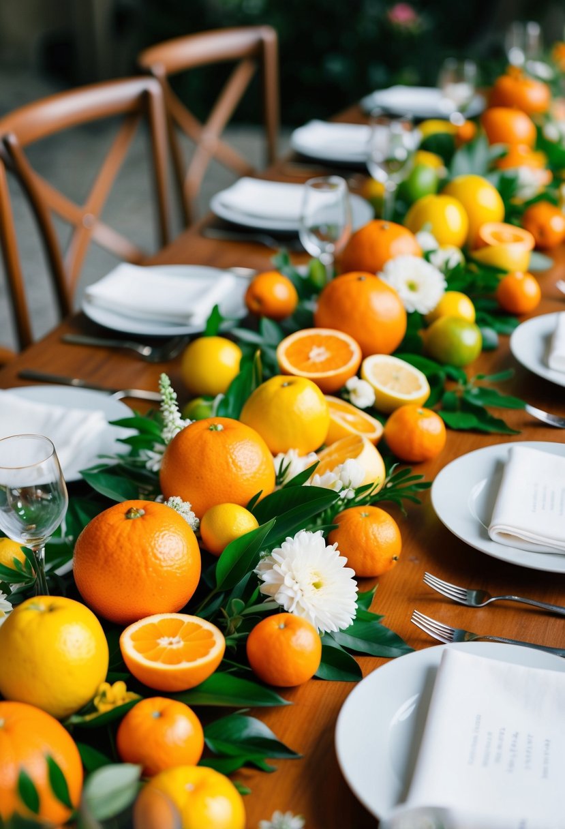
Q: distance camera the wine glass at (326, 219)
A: Looks like 177.1 cm.
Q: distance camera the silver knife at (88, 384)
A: Looks like 167.7 cm.
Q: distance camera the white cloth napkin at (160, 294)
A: Looks like 183.4 cm.
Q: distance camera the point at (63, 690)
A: Looks like 115.6 cm.
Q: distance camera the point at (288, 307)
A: Looks like 173.3 cm.
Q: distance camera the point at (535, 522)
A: Looks like 136.7 cm.
